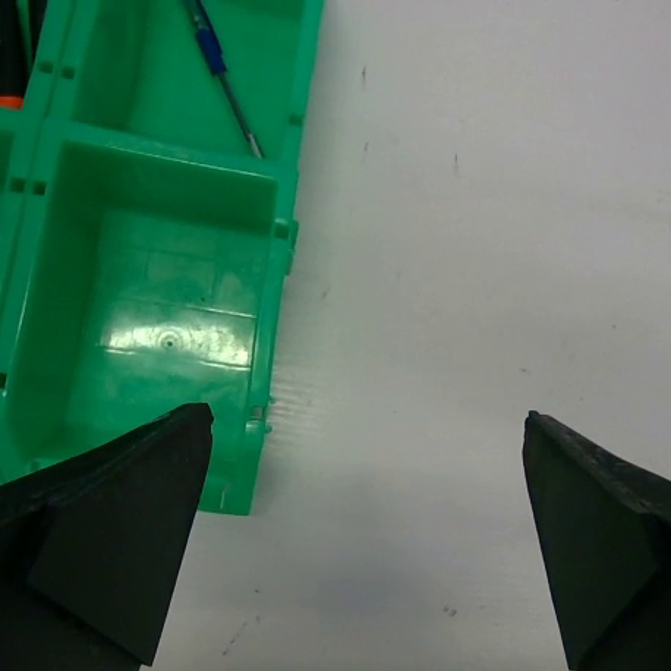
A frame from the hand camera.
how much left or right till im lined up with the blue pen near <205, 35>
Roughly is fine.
Left 11cm.

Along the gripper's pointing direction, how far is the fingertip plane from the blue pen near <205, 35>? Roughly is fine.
~30cm.

